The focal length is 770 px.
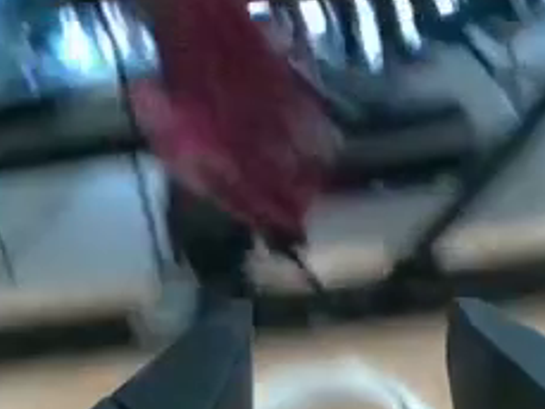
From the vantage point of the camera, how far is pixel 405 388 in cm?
58.5

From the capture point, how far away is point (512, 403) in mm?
82

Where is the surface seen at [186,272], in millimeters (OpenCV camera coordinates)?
(-82, 65, 744)

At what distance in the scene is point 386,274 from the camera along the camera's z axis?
70.1 centimetres

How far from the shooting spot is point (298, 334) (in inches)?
27.37

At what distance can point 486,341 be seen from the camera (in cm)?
9.0

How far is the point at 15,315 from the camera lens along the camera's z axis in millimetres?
828

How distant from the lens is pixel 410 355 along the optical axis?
63.0cm

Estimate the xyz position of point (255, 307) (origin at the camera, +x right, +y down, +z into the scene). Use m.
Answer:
(-0.015, 0.095, 0.712)

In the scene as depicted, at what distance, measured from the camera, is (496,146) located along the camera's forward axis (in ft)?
2.09

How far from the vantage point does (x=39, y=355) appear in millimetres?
737
